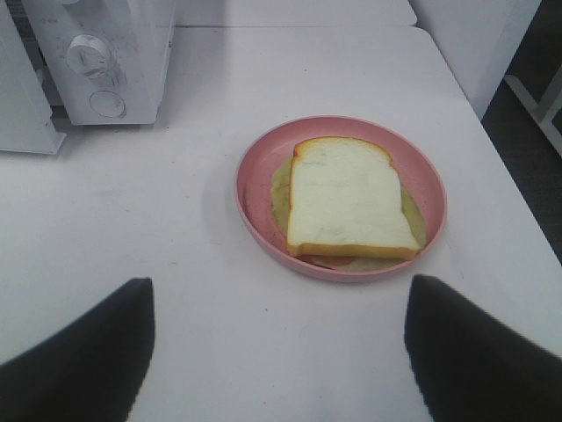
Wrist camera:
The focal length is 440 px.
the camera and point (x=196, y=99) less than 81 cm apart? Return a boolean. true
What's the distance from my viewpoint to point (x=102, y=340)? 8.7 cm
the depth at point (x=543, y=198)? 145.6 cm
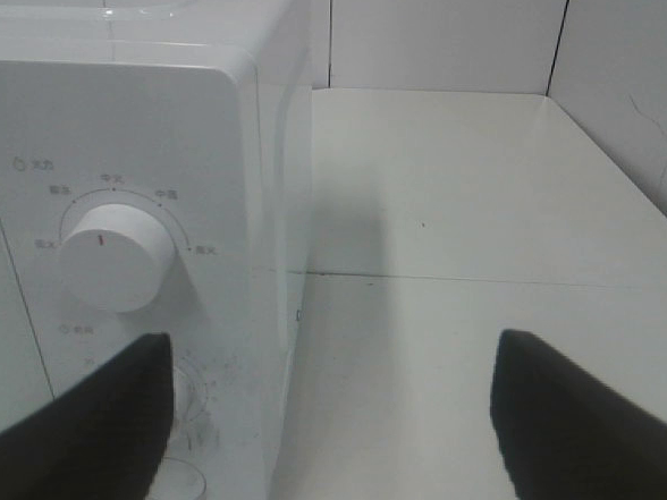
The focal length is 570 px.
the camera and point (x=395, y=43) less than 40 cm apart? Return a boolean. false
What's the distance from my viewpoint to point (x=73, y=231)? 19.6 cm
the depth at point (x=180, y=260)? 21.6 cm
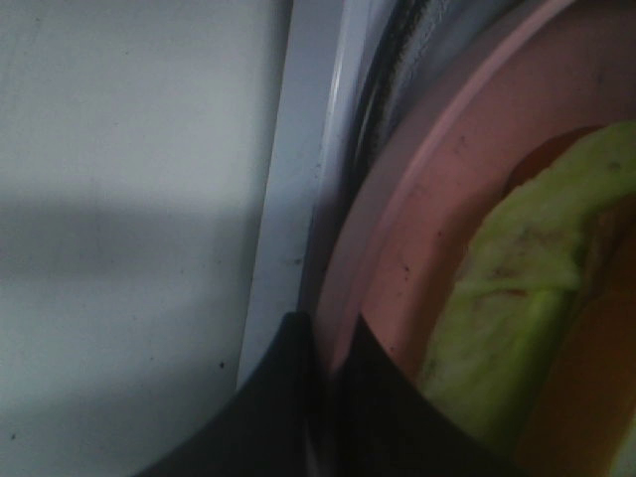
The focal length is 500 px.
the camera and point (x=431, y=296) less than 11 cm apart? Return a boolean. false
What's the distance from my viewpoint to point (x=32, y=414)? 14.7 cm
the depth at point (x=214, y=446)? 6.6 cm
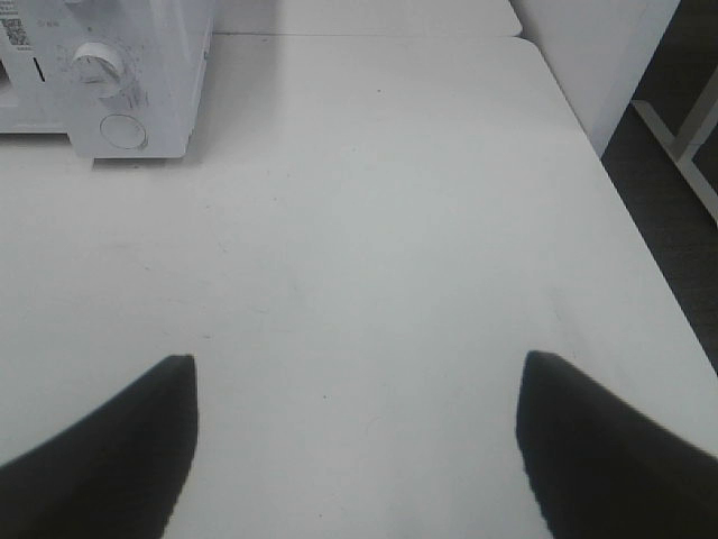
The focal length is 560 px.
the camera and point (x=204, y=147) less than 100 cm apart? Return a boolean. true
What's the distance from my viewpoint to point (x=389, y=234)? 48.3 cm
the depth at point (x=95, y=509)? 7.5 cm
